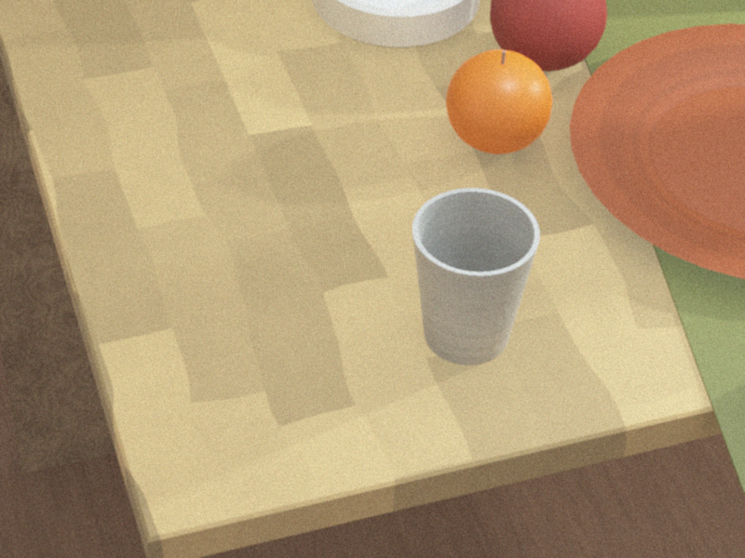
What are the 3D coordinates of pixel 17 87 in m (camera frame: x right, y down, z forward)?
(-0.247, -0.133, 1.308)

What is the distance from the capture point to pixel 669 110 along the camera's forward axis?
1.302 m

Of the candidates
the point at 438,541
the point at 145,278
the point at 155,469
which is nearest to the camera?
the point at 155,469

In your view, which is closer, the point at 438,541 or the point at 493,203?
the point at 493,203

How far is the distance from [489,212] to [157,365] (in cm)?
21.9

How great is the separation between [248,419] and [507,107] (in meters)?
0.283

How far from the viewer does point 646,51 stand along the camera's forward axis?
4.367 feet

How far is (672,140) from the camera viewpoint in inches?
50.36

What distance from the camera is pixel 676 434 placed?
112.2 cm

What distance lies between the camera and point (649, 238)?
1192 mm

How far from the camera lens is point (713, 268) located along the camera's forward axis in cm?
117.4

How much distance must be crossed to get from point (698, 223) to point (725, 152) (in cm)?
8.0

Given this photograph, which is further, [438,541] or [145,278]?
[438,541]

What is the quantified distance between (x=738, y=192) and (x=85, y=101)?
1.473 ft

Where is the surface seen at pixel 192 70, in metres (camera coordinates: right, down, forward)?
(-0.127, -0.148, 1.327)

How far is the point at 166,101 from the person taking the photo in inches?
51.25

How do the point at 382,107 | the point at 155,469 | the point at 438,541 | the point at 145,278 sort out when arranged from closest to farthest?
the point at 155,469, the point at 145,278, the point at 382,107, the point at 438,541

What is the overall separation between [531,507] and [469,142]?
3.404ft

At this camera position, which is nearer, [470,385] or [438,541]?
[470,385]

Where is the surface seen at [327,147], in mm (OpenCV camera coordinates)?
(-31, -89, 1273)

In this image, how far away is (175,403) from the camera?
1105 mm

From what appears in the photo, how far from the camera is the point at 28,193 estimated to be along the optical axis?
1.936 meters
